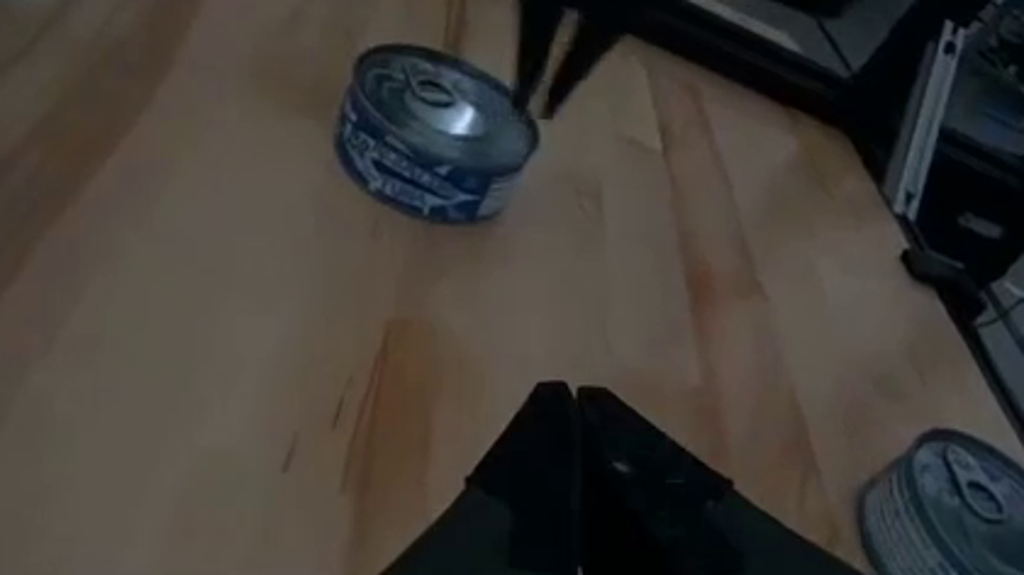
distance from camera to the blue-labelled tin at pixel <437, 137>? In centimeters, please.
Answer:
31.4 cm
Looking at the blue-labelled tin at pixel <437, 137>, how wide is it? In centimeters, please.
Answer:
7.8 cm
